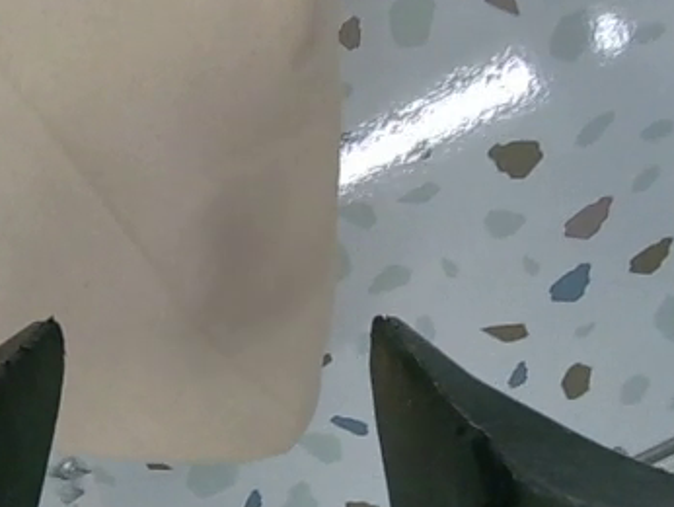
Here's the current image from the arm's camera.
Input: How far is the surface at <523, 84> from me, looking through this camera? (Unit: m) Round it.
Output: About 0.28 meters.
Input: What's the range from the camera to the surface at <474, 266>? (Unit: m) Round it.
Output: 0.30 meters, roughly.
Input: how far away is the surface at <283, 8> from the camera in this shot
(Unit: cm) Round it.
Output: It's roughly 19 centimeters from the lens.
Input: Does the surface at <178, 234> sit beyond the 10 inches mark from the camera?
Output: nope
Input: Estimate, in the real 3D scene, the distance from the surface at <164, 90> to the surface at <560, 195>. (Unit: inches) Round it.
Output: That's roughly 6 inches.
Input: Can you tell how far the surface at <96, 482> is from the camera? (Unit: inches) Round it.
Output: Around 12 inches.
